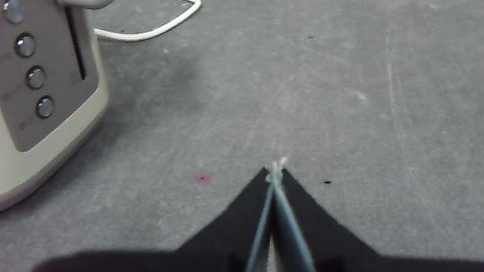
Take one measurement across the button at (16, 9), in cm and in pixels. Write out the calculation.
Actual size ~ 1.1 cm
Edge pixels: (3, 9), (25, 9)
Size in pixels = 25 - 3 = 22 px
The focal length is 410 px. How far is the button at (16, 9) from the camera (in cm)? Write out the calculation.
Distance = focal length * actual size / size in pixels = 410 * 1.1 / 22 = 20.5 cm
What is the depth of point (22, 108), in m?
0.23
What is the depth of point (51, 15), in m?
0.24
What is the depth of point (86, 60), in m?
0.28
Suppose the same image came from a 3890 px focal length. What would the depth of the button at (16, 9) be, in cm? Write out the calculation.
Distance = focal length * actual size / size in pixels = 3890 * 1.1 / 22 = 194.5 cm
